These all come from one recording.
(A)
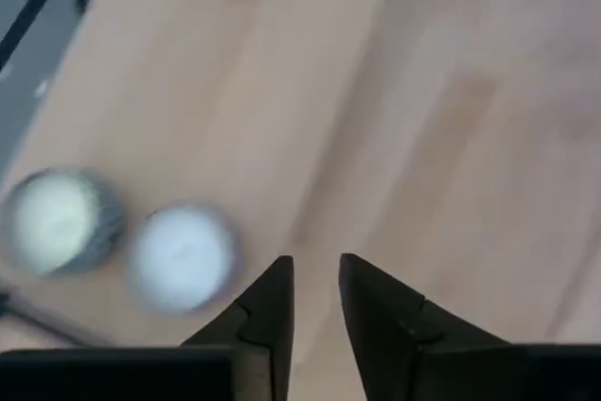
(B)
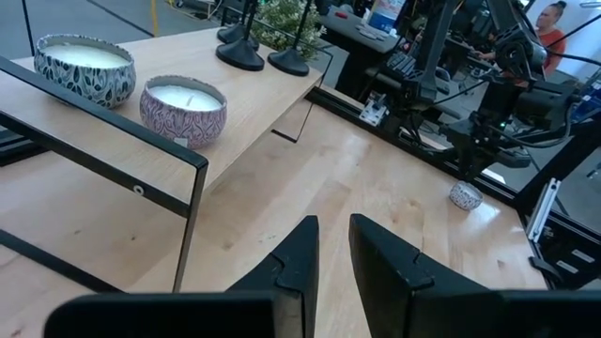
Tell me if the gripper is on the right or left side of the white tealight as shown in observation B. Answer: right
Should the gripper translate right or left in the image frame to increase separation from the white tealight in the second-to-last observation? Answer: right
